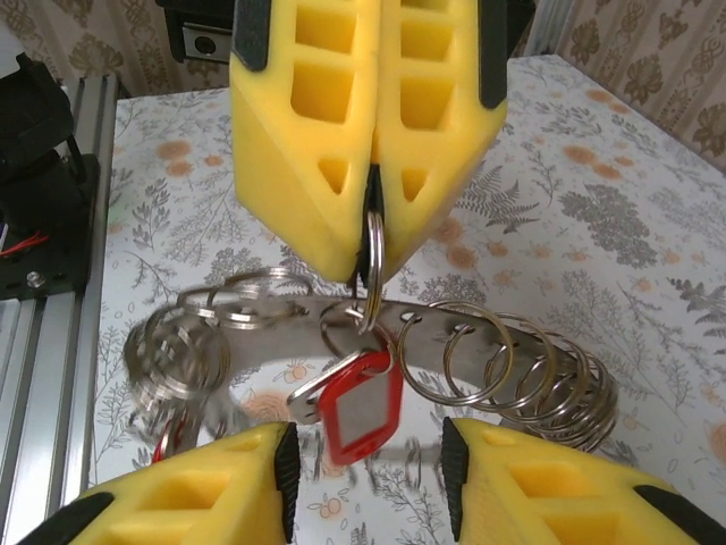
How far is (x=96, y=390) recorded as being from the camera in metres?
0.320

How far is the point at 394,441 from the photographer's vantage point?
0.304 m

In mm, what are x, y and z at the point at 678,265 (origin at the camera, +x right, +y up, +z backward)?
(308, 7, -431)

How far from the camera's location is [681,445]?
0.311 meters

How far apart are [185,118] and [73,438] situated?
0.415 metres

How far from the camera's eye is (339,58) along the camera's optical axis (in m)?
0.076

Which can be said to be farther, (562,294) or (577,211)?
(577,211)

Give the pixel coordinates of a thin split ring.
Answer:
(373, 243)

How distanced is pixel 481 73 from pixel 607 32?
0.800 m

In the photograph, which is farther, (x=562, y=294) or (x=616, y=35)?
(x=616, y=35)

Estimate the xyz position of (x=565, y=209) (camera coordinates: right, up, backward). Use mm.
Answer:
(217, 68, -480)

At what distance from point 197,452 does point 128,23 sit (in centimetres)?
71.6

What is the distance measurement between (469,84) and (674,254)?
1.516ft

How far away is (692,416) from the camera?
326 millimetres

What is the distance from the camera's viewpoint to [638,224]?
1.539 feet

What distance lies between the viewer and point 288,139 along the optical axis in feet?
0.237

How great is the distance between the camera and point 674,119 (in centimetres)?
62.8

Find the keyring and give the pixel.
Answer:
(454, 329)

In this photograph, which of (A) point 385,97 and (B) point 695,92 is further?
(B) point 695,92
